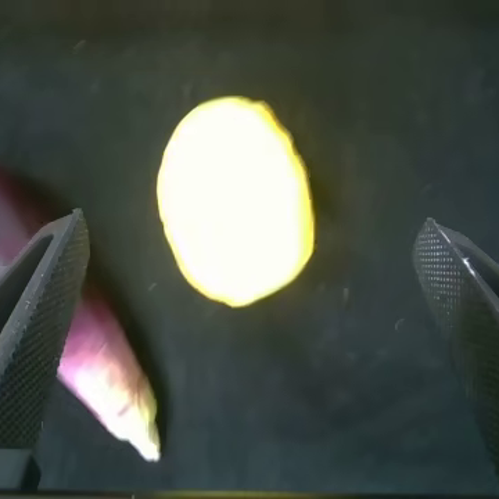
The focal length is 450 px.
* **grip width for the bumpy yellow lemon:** 2.2 in
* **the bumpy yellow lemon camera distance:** 6.3 in
